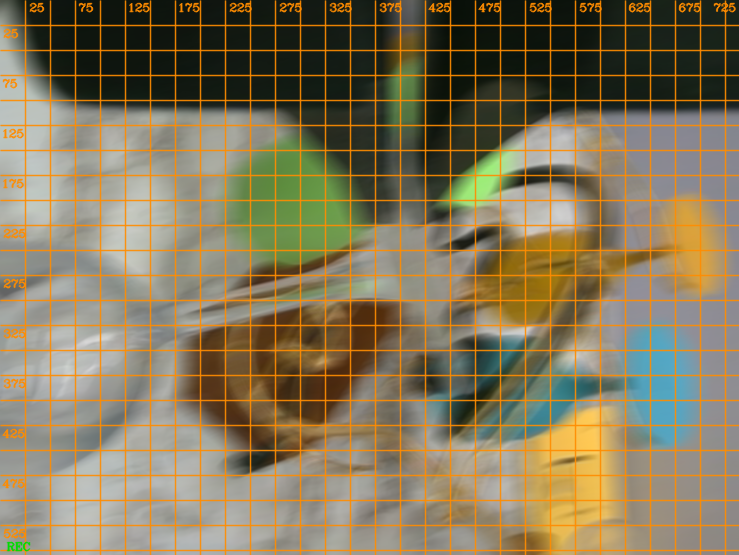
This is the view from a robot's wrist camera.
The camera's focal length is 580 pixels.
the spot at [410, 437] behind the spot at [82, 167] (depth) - 12.9 centimetres
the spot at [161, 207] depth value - 46.2 centimetres
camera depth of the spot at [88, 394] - 14.8 centimetres
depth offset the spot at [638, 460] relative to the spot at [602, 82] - 67.3 centimetres
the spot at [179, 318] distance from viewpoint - 15.7 centimetres
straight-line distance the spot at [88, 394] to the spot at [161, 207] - 33.9 centimetres
